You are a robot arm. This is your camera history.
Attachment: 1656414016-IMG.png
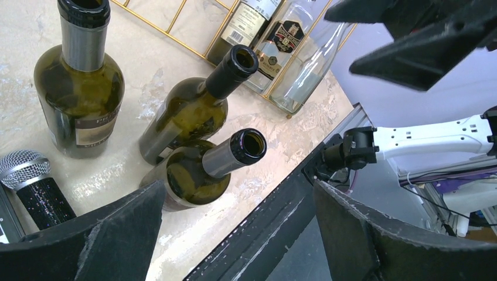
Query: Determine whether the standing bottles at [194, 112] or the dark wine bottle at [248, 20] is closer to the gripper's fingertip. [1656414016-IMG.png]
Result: standing bottles
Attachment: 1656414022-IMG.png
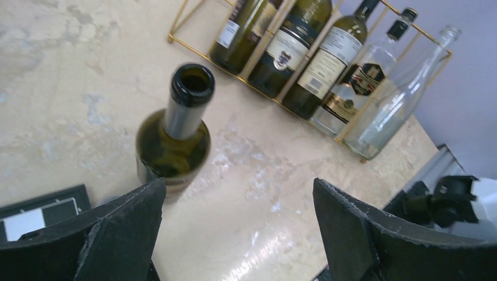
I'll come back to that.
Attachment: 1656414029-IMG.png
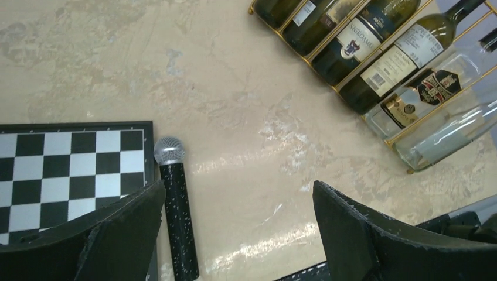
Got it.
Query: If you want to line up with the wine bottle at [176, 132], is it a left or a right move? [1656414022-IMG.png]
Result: left
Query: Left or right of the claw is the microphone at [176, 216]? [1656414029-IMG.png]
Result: left
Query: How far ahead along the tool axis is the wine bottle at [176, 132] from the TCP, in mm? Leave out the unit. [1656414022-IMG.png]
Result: 60
